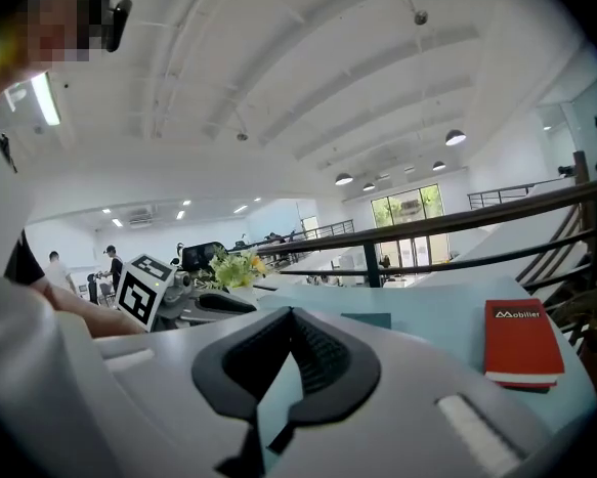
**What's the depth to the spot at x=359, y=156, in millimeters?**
About 5256 millimeters.

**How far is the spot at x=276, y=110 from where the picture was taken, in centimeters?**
About 277.1 centimeters.

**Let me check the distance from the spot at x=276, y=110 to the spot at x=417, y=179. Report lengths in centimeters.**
About 613.1 centimeters.

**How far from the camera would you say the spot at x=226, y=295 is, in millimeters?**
About 256 millimeters.

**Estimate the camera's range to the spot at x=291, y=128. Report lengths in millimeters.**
About 3536 millimeters.

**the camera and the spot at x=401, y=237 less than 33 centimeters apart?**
No.

